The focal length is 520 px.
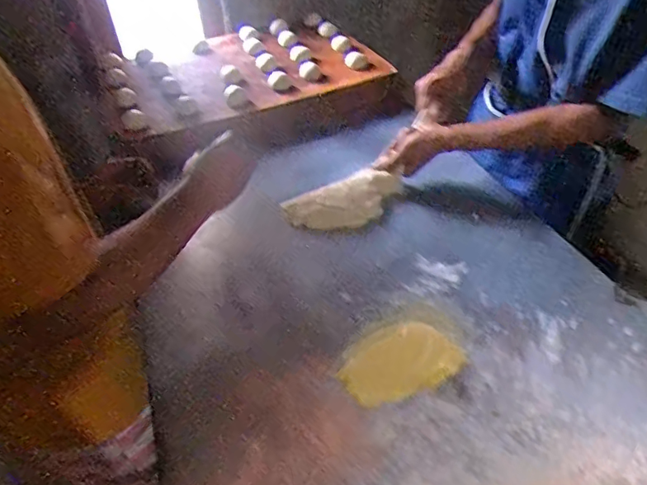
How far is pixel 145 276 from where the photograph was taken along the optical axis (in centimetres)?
63.3

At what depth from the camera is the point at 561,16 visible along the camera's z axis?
2.622 ft

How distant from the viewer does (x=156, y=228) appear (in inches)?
26.12

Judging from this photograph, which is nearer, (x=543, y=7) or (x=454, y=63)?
(x=543, y=7)

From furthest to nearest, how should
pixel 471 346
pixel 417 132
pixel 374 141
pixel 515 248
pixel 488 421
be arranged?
pixel 374 141
pixel 417 132
pixel 515 248
pixel 471 346
pixel 488 421

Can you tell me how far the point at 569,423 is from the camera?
1.895 ft

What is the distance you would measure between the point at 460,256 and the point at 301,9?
964 millimetres

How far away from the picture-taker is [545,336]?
26.22 inches

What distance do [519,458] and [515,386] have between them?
0.292 feet

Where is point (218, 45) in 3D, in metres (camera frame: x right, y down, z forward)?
(-0.290, -0.542, 1.425)

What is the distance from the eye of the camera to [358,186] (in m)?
0.898

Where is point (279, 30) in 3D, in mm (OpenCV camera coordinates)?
(-122, -588, 1434)

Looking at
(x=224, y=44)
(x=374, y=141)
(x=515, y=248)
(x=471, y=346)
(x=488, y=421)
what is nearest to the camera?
(x=488, y=421)

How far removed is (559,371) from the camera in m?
0.627

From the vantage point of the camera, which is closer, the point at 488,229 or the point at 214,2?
the point at 488,229

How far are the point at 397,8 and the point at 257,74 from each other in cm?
50.2

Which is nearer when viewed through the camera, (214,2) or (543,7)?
(543,7)

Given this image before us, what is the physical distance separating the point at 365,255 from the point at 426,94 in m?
0.341

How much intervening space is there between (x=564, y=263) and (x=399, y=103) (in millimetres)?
861

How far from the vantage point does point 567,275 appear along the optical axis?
75.2cm

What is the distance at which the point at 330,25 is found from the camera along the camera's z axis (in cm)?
144.6

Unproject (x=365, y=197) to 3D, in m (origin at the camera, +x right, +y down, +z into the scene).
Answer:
(0.071, -0.077, 0.881)

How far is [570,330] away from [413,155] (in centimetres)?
39.3
